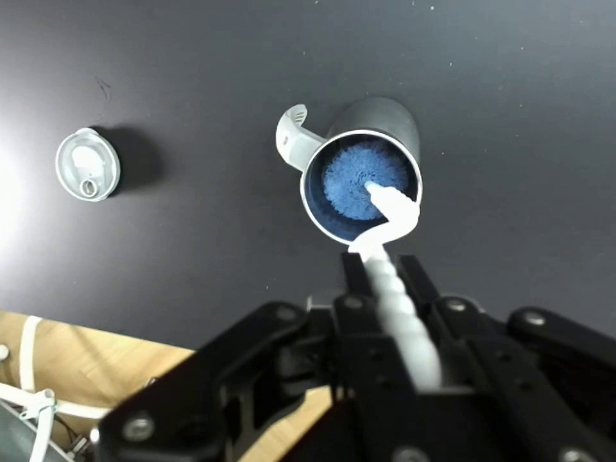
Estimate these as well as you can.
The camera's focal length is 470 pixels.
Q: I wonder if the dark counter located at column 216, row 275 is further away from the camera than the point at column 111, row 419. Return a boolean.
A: True
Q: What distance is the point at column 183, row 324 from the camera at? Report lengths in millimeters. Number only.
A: 680
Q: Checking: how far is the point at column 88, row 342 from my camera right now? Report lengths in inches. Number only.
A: 65.5
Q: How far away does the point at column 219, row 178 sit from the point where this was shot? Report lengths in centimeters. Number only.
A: 59.7
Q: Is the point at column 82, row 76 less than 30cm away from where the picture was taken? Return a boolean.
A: False
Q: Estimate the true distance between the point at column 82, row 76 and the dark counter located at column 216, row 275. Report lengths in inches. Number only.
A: 12.0
